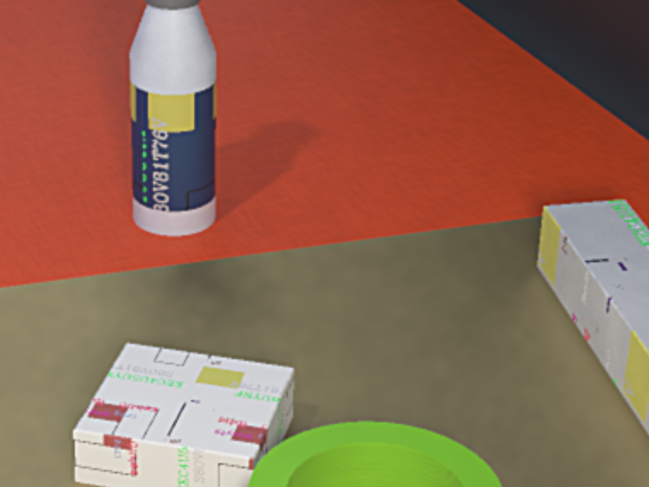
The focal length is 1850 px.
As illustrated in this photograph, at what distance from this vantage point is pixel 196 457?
0.797 m

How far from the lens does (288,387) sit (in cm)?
84.9

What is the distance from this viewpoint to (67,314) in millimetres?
945

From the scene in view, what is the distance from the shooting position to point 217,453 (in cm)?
79.4

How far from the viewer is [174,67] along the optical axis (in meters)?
0.979

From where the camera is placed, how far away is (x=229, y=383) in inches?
33.12

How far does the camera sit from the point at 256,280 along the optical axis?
0.983m
